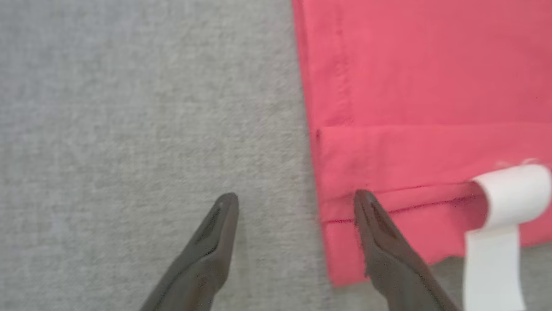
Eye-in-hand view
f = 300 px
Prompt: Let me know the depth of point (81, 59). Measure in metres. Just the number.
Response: 0.109

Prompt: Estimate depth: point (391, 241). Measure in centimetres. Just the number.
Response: 7.8

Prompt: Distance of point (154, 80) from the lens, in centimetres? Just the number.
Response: 11.1

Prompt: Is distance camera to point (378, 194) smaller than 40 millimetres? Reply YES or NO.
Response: NO.

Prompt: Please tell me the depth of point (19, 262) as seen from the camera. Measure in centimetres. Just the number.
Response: 9.6

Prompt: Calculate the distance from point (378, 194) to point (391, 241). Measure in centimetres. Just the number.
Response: 3.1

